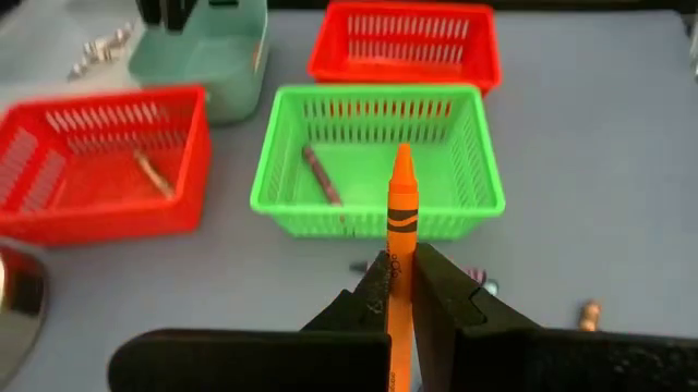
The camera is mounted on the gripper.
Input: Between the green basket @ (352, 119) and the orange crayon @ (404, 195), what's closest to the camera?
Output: orange crayon
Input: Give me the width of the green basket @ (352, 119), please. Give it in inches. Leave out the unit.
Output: 5.9
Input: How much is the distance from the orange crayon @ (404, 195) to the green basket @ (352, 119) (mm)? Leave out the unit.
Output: 202
